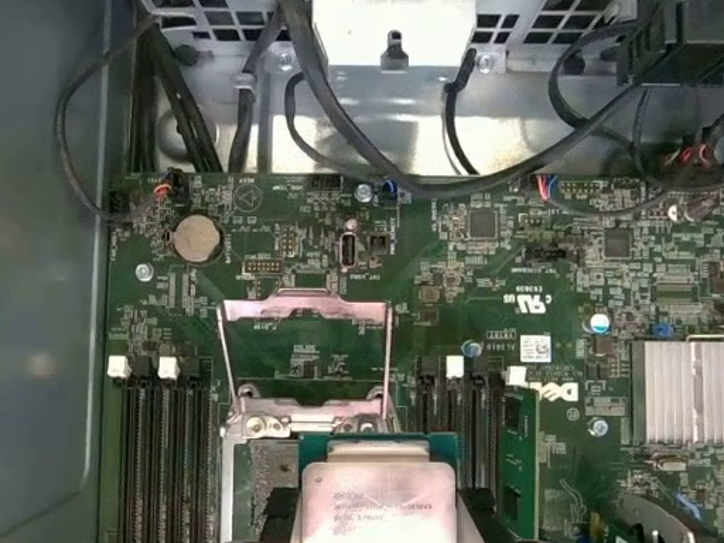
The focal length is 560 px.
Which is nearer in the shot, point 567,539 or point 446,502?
point 446,502

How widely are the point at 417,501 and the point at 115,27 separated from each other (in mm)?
232

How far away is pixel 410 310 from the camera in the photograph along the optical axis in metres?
0.240

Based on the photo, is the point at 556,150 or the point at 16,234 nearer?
the point at 16,234

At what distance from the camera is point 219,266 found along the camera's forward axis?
242 millimetres

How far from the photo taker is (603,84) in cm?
26.7

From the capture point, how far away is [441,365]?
0.225 metres

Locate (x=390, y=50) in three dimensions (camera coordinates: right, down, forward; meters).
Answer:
(0.008, -0.065, 0.167)

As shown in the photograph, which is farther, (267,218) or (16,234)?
(267,218)

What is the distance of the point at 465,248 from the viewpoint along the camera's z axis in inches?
9.59

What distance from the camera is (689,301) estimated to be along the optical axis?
0.242 m

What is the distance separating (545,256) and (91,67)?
198 mm

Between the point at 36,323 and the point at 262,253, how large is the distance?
9.1cm

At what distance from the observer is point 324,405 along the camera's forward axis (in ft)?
0.761

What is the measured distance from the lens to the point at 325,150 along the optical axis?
0.857ft

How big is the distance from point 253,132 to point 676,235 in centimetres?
19.4

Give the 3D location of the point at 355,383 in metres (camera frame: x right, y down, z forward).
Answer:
(-0.003, 0.048, 0.237)

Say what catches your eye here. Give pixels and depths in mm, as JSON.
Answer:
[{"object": "motherboard", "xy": [495, 262], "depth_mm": 243}, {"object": "board sticker", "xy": [536, 348], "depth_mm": 239}, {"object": "chip", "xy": [374, 536], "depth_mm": 149}]
